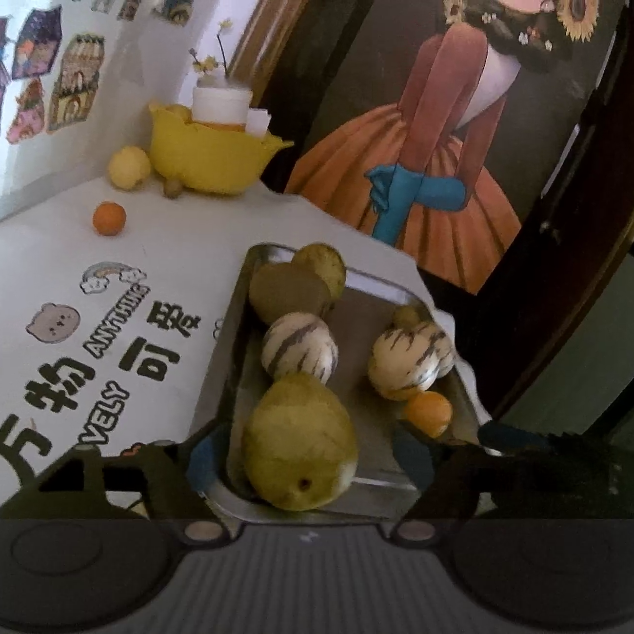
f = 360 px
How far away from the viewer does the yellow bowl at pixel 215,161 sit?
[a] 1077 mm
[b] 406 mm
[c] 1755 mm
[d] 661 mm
b
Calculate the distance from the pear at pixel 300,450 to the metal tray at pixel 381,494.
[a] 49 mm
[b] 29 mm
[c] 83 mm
c
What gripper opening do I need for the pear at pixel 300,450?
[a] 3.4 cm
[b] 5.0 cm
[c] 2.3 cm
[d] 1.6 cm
b
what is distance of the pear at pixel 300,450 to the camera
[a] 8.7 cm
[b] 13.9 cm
b
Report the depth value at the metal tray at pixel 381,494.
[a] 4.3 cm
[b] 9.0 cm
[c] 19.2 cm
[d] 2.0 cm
c
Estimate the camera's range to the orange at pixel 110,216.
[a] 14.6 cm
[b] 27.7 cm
b
